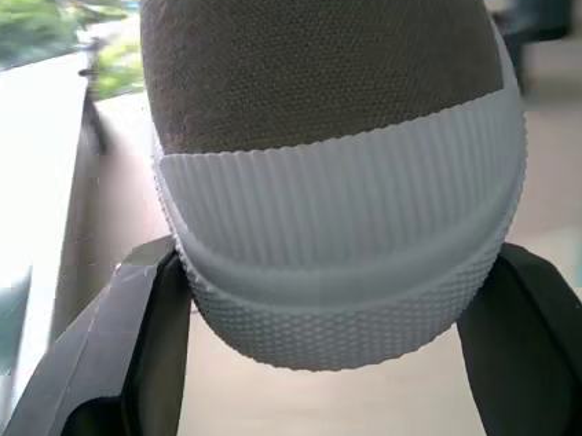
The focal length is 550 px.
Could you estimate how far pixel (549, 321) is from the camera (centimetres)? 7.0 centimetres, roughly.
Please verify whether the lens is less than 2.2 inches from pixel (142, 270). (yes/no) No
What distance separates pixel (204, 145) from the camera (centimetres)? It's roughly 6.9 centimetres from the lens.
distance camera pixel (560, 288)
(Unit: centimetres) That's 7.5 centimetres.
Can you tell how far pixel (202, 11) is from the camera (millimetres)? Close to 68 millimetres.
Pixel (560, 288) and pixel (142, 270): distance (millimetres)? The distance is about 60 millimetres.
